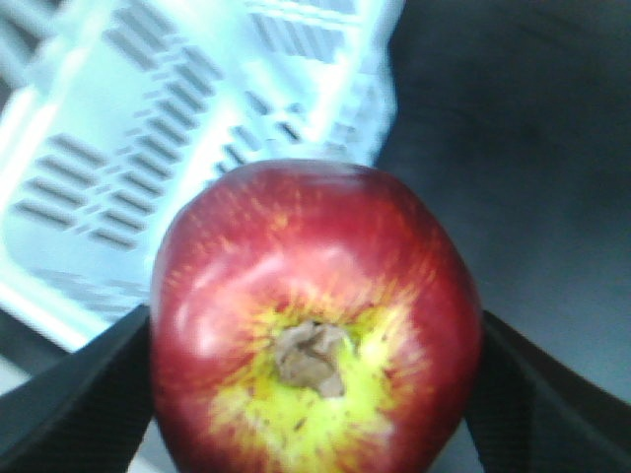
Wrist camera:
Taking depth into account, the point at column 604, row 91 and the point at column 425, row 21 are 15.0 cm apart.
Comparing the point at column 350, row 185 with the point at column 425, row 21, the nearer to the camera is the point at column 350, row 185.
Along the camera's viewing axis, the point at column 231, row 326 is 8.3 cm out.
